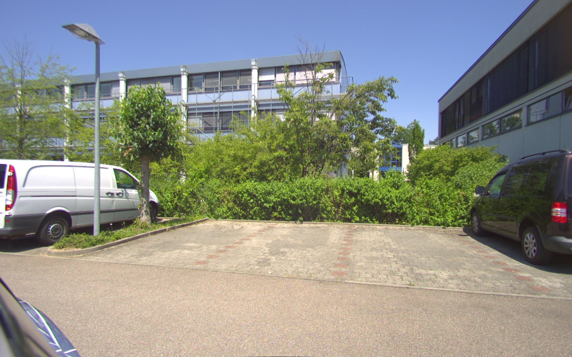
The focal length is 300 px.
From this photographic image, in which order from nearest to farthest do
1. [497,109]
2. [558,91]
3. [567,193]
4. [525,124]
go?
[567,193] → [558,91] → [525,124] → [497,109]

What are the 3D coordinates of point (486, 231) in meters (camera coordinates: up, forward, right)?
(-1.30, 7.28, 5.01)

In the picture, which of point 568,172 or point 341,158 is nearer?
point 568,172

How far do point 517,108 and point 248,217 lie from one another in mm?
14891

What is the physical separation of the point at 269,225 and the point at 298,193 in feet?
4.47

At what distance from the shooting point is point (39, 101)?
18.0m

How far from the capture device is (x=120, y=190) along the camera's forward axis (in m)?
8.56

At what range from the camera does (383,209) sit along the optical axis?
9.04 m

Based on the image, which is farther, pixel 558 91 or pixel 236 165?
pixel 558 91

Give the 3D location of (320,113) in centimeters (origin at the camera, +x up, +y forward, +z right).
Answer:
(260, 1240, 161)

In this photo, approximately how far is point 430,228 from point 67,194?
369 inches

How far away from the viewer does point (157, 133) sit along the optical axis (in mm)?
7836

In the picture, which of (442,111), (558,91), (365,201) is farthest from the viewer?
(442,111)

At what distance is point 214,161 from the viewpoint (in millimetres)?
12619

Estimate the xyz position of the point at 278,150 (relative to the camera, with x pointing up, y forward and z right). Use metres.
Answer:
(0.99, 11.19, -0.10)

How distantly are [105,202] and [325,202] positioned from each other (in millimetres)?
6328

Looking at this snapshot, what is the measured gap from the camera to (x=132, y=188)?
894 centimetres

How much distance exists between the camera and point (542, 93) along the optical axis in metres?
13.1

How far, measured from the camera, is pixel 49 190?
6550 millimetres

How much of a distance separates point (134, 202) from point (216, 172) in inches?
156

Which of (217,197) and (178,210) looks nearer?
(217,197)

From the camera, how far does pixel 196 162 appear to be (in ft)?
41.8

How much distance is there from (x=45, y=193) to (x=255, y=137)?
6.43m
